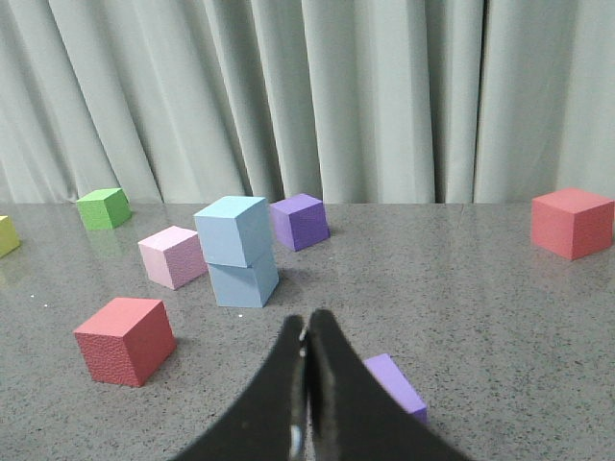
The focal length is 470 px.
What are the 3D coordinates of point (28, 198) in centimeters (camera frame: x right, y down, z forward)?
(-65.9, -5.1, 113.9)

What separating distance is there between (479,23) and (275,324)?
48.4cm

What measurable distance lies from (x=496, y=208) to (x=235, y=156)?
47.5 centimetres

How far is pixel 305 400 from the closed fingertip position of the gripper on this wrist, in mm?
33

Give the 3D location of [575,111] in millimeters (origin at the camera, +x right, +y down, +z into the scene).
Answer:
(386, -154, 682)

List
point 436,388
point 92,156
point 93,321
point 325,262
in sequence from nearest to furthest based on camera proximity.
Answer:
point 436,388 → point 93,321 → point 325,262 → point 92,156

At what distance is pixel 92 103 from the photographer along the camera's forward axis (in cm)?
92.9

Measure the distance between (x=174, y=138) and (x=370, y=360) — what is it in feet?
2.30

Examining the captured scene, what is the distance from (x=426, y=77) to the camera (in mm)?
712

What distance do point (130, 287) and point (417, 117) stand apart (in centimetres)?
49.1

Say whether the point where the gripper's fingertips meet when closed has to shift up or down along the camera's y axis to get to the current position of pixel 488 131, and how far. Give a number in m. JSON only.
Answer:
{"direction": "up", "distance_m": 0.162}

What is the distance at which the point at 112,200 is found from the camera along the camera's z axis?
893 mm

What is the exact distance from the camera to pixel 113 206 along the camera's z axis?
895mm

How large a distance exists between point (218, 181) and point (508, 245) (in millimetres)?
538

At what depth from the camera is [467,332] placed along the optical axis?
46.1cm

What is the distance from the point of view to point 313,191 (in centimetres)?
89.8

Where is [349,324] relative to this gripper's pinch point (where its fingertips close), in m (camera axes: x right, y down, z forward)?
(0.044, 0.079, 0.385)

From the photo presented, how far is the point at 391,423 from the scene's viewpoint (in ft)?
0.23

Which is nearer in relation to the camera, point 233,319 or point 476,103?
point 233,319

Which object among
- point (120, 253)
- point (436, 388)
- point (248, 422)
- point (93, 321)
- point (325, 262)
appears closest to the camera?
point (248, 422)

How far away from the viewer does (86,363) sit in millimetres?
474

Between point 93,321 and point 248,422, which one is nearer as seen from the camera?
point 248,422

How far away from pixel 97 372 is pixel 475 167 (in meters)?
0.59

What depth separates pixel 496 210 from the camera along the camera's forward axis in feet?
2.32

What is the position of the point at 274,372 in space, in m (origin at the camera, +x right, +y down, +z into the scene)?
(-0.005, 0.027, 0.085)

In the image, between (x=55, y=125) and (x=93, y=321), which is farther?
(x=55, y=125)

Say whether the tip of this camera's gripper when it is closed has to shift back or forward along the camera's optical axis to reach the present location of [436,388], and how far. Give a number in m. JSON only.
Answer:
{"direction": "forward", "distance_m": 0.284}
